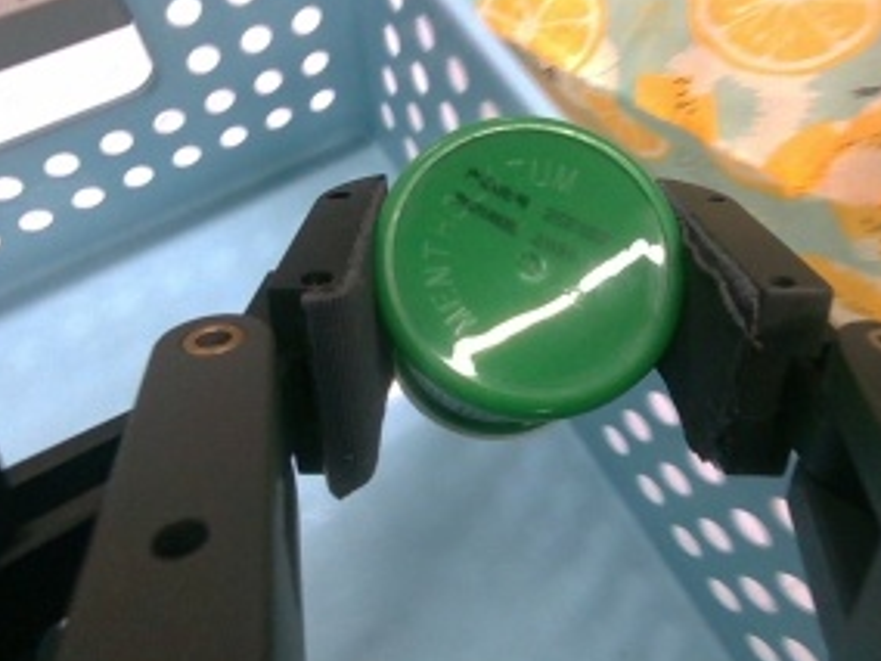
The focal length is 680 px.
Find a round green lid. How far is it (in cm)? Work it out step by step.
Pixel: (525, 252)
Edges: (485, 121), (572, 413)
Size in the image = √((572 − 485)² + (413 − 121)²) = 305 px
True size ≈ 3.8 cm
Distance from the camera = focal length × true size ÷ size in the image = 680 × 3.8 ÷ 305 = 8.5 cm
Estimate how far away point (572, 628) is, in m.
0.176
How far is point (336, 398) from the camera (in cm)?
7.9
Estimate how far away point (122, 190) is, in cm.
19.5
